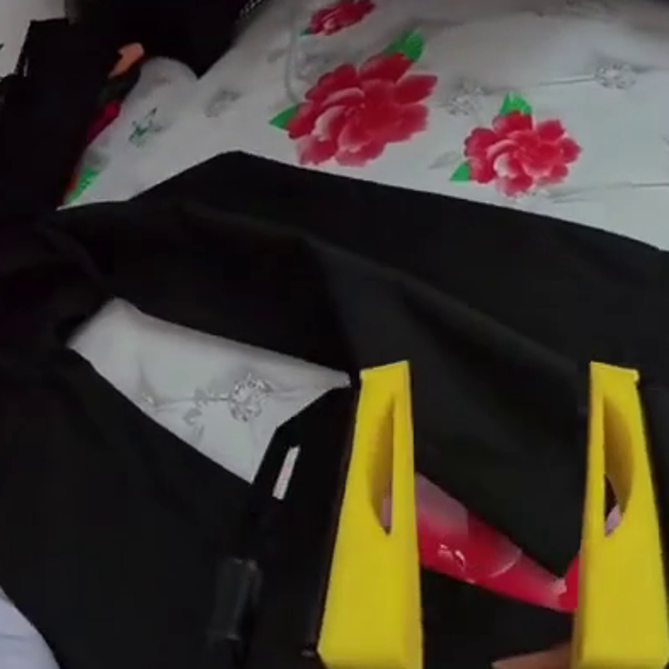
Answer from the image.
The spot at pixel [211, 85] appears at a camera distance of 64.2 centimeters.
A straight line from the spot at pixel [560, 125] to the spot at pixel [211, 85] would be 49.7 centimeters long.
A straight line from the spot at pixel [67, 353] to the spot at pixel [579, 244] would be 54.1 centimeters long.
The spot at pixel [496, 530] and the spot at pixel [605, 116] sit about 33.9 centimeters from each other.
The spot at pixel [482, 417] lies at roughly 28.4 centimeters from the camera.
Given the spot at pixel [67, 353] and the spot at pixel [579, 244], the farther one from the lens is the spot at pixel [67, 353].
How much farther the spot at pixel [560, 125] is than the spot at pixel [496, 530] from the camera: 8.8 centimeters.
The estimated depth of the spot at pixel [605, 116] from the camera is 33.5 centimeters.
